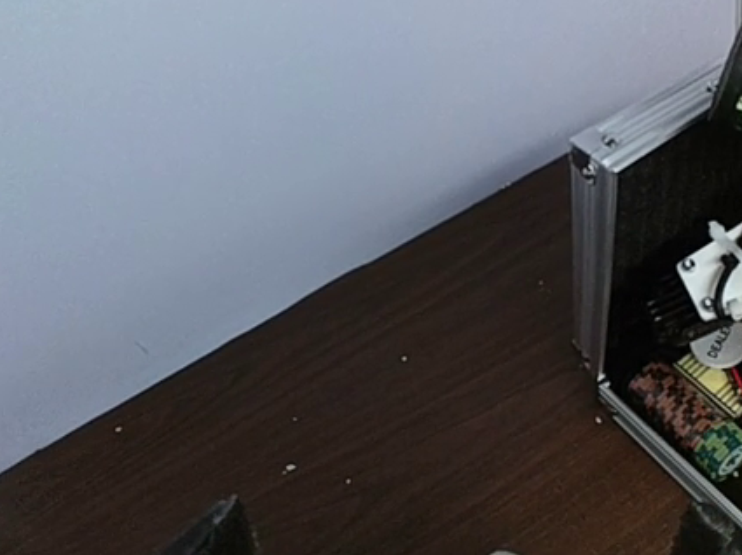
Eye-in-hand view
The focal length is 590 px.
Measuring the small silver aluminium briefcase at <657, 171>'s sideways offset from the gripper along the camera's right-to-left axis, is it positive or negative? Negative.
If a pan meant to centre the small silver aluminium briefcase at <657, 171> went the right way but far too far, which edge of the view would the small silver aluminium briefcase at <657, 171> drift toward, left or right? Left.
